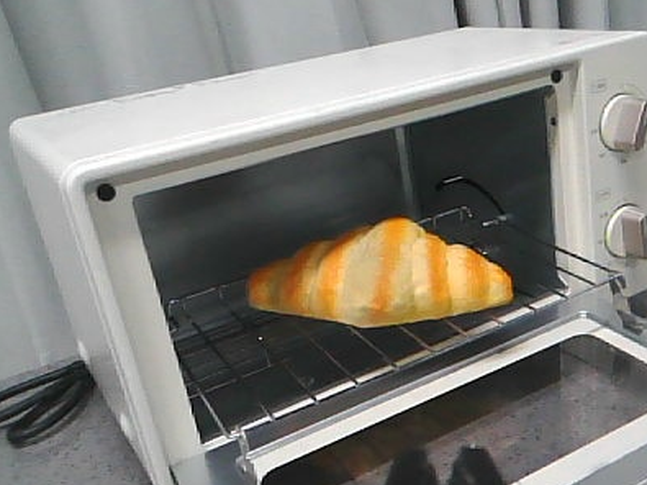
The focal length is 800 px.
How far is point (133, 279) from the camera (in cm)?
37.0
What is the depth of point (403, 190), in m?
0.62
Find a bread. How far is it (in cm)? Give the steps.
Pixel: (392, 272)
Endpoints: (248, 291), (484, 259)
Apparent size = √((484 - 248)² + (291 - 259)²) = 238 px
Physical size ≈ 14.0 cm
Depth = focal length · physical size / apparent size = 800 · 14.0 / 238 = 47.1 cm
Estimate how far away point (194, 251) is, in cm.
55.5
